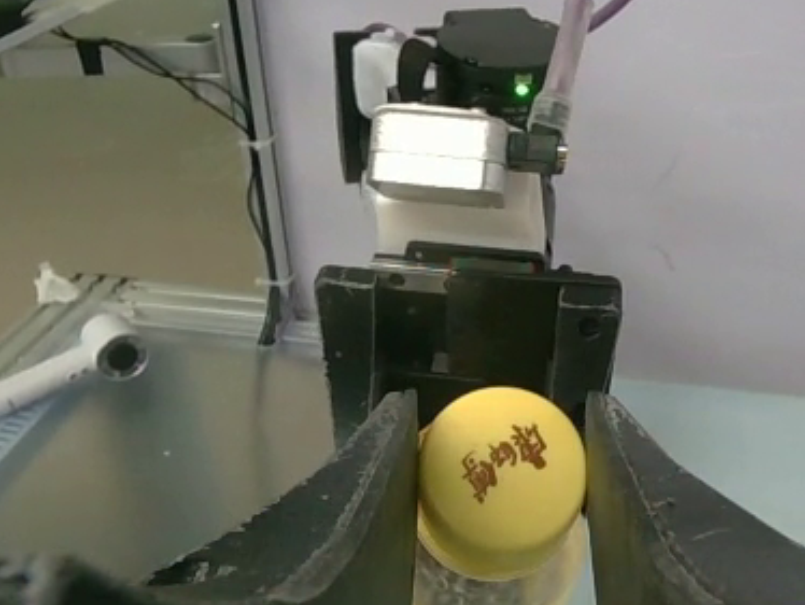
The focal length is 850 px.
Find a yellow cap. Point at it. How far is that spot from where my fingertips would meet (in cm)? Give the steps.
Where the fingertips would meet: pixel (506, 409), depth ≈ 14.9 cm
Yellow cap: pixel (500, 457), depth ≈ 13.9 cm
Ahead = object depth - fingertip depth = 13.9 - 14.9 = -1.0 cm
Right of the fingertips ≈ -0.1 cm
Down from the fingertips ≈ 0.7 cm
Distance = √(ahead² + right² + down²) = √((-1.0)² + (-0.1)² + 0.7²) = 1.2 cm
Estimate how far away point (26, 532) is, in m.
0.693
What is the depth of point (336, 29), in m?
0.794
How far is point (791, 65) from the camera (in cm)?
75.1
